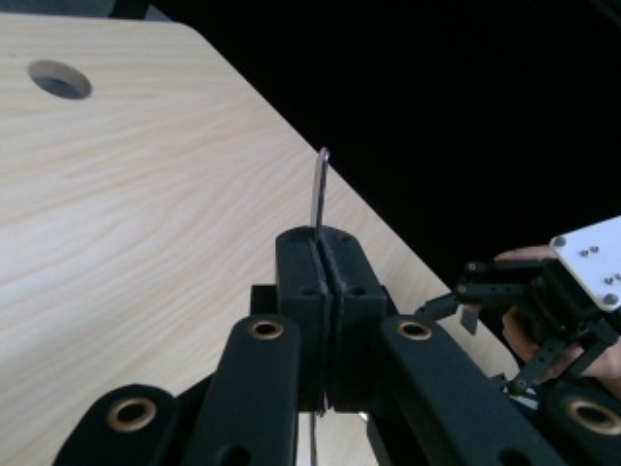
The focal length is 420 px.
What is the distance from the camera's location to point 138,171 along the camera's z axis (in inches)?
12.94

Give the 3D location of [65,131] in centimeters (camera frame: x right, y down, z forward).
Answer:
(-18.8, -7.8, 30.6)

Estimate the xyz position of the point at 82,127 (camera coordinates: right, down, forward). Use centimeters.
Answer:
(-18.2, -8.4, 32.0)

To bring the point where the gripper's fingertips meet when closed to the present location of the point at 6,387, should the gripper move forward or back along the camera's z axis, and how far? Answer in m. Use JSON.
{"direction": "forward", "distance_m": 0.076}

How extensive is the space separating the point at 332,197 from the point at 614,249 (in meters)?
0.272

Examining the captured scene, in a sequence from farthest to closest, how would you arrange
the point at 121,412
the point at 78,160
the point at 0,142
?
the point at 78,160, the point at 0,142, the point at 121,412

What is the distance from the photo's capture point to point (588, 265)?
0.935 feet

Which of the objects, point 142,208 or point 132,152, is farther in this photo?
point 132,152

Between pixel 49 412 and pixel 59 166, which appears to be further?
pixel 59 166

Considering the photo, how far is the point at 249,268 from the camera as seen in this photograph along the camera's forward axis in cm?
34.0

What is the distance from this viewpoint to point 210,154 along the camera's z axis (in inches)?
15.73

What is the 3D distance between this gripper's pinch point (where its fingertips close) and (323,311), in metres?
0.035

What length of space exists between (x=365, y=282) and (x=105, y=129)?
32.3cm

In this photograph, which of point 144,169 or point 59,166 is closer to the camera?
point 59,166

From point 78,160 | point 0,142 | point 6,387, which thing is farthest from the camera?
point 78,160

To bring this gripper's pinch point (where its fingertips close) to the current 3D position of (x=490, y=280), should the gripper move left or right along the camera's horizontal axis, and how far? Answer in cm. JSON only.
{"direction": "right", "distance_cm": 14.0}

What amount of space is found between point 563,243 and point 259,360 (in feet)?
0.949

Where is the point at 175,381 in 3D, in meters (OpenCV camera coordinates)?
(-0.081, 0.089, 0.245)

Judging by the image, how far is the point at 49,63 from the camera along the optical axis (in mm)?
341

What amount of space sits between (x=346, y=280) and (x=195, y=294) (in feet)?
0.749

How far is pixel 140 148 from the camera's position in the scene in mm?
346

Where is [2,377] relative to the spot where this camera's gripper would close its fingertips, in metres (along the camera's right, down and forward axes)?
(-0.150, 0.063, 0.078)

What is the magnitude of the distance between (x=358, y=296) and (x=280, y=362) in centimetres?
2.2

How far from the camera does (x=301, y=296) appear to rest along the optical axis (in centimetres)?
7.9

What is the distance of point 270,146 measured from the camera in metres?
0.476

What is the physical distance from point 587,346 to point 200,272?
27.7cm

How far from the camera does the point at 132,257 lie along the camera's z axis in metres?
0.278
